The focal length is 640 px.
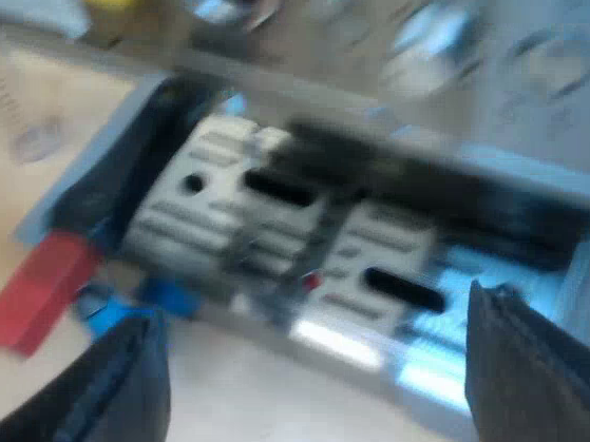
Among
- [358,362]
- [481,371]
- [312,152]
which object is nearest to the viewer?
[481,371]

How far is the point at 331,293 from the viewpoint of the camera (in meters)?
0.387

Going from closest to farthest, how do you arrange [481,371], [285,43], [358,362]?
1. [481,371]
2. [285,43]
3. [358,362]

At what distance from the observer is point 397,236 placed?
400 millimetres

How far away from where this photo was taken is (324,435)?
1.308 feet

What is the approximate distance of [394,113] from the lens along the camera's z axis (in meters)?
0.231

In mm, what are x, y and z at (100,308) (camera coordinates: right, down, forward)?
(-117, 53, 393)

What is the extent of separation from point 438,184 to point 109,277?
0.229 metres

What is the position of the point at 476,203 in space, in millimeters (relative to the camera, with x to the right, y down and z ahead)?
(113, -11, 402)

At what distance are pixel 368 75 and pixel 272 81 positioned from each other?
3.7 cm

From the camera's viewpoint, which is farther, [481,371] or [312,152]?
[312,152]

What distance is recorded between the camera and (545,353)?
0.291ft

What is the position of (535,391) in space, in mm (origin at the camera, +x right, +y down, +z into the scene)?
(34, 24, 90)

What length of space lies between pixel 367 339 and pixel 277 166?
143 millimetres

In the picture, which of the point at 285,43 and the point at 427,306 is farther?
the point at 427,306

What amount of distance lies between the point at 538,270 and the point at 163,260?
0.231m

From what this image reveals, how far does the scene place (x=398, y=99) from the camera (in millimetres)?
226

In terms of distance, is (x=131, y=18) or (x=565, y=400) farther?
(x=131, y=18)

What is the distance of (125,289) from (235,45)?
0.834 ft

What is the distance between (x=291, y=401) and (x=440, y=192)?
0.164 m

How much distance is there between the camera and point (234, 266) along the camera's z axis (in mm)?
409

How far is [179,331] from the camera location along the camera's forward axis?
0.455 metres

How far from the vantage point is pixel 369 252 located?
398mm
